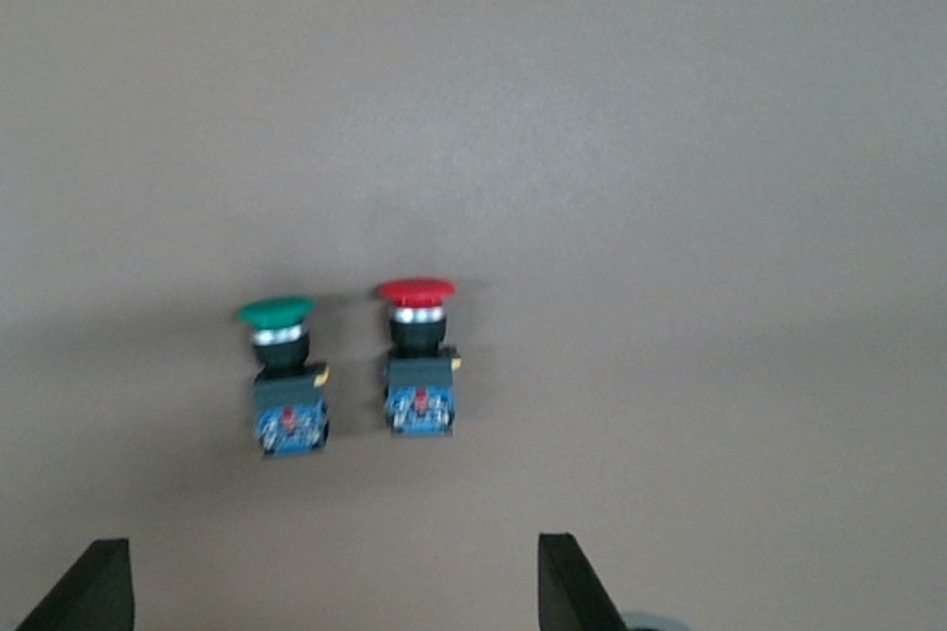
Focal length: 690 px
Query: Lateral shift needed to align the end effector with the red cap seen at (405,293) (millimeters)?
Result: 25 millimeters right.
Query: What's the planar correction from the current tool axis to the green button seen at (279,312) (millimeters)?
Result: Shift 38 millimeters left and 30 millimeters up.
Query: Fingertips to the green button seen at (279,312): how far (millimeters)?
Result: approx 195 millimeters
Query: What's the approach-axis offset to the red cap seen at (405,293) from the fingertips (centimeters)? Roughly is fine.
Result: 19 centimeters more.
